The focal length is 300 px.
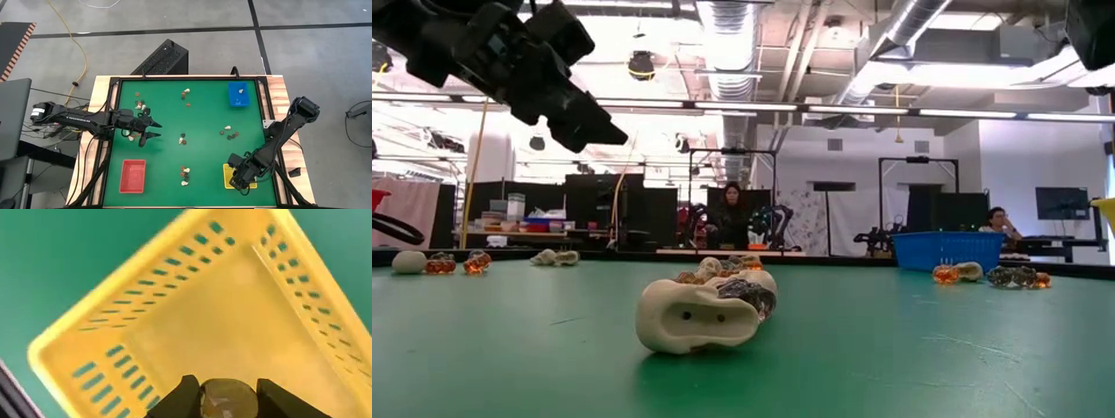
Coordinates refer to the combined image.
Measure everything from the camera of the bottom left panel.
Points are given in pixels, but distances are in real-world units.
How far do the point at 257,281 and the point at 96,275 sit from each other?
3.74 inches

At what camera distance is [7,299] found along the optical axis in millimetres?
207

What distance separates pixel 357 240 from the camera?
13.7 centimetres

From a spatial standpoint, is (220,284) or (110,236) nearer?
(220,284)

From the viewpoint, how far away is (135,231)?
0.172 m

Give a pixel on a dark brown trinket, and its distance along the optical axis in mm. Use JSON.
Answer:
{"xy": [228, 408], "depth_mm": 92}

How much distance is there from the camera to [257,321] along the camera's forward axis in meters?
0.150

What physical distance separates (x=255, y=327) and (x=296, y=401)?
0.242 ft

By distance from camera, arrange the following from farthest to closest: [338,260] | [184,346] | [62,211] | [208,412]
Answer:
[62,211], [184,346], [338,260], [208,412]

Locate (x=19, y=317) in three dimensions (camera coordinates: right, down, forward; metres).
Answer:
(-0.111, 0.003, 0.207)

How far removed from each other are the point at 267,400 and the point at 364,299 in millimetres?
88

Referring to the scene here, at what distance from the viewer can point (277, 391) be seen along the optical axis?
8.8cm

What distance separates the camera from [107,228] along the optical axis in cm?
17.7

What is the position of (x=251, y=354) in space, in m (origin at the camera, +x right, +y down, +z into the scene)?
(0.034, 0.022, 0.154)

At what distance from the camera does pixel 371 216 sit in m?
0.134

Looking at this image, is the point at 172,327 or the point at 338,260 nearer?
the point at 338,260

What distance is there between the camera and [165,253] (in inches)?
4.10

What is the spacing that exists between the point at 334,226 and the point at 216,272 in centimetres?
5.9
